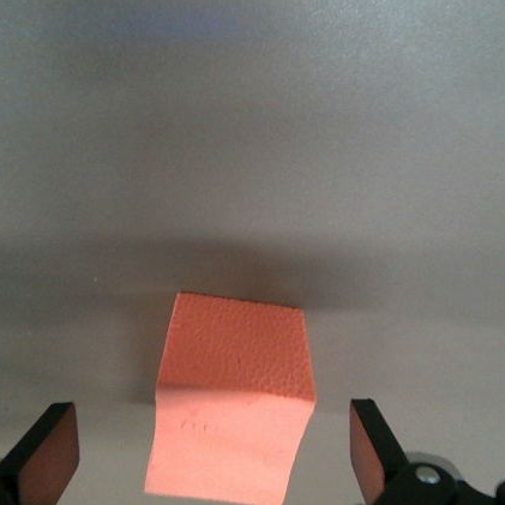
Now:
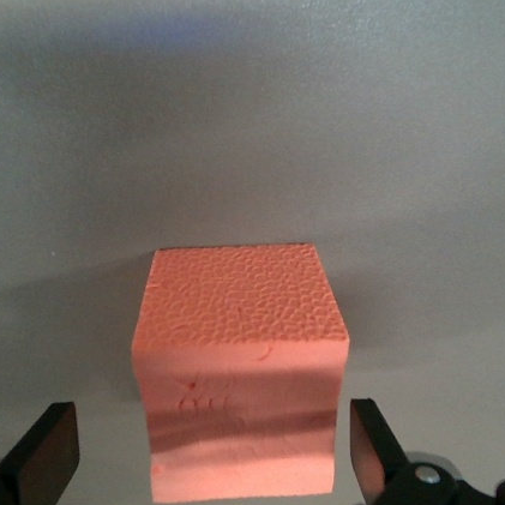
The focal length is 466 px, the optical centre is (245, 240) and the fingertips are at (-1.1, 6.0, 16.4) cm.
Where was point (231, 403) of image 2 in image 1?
[220, 430]
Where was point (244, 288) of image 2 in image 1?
[244, 342]
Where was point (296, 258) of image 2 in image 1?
[287, 321]
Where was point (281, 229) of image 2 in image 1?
[279, 294]
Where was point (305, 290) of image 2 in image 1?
[290, 353]
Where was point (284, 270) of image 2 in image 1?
[276, 331]
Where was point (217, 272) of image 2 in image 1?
[224, 323]
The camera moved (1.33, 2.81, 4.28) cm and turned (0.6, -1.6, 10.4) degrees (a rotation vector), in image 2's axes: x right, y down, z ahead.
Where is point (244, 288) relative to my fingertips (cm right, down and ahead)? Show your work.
In image 1: (244, 342)
Lens distortion: small
Without the rotation = (244, 342) rotated by (-0.6, 1.6, -10.4) degrees = (276, 345)
Disparity in y = 345 - 288 = 57 px
Pixels from centre = 345 - 240 = 105 px
Depth = (focal length × move down - pixels from centre × move ahead) / disparity = (466 × 2.81 - 105 × 4.28) / 57 = (1309.46 - 449.4) / 57 = 860.06 / 57 = 15.1 cm
Right of the camera = (x - centre x) × depth / focal length = (244 - 245) × 15.1 / 466 = 0.0 cm
Down from the camera = (y - centre y) × depth / focal length = (288 - 240) × 15.1 / 466 = 1.6 cm
From the fingertips = (right, down, depth) - fingertips = (0.0, 1.6, 15.1) - (-1.1, 6.0, 16.4) = (1.1, -4.4, -1.3) cm
Between the fingers? no
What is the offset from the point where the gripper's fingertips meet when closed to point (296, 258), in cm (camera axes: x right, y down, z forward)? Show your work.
In image 1: (287, 321)
Lens distortion: small
Without the rotation = (287, 321) rotated by (-0.6, 1.6, -10.4) degrees = (315, 316)
Disparity in y = 316 - 258 = 58 px
Pixels from centre = 316 - 240 = 76 px
Depth = (focal length × move down - pixels from centre × move ahead) / disparity = (466 × 2.81 - 76 × 4.28) / 58 = (1309.46 - 325.28) / 58 = 984.18 / 58 = 17.0 cm
Right of the camera = (x - centre x) × depth / focal length = (296 - 245) × 17.0 / 466 = 1.9 cm
Down from the camera = (y - centre y) × depth / focal length = (258 - 240) × 17.0 / 466 = 0.7 cm
From the fingertips = (right, down, depth) - fingertips = (1.9, 0.7, 17.0) - (-1.1, 6.0, 16.4) = (3.0, -5.3, 0.6) cm
Between the fingers? no
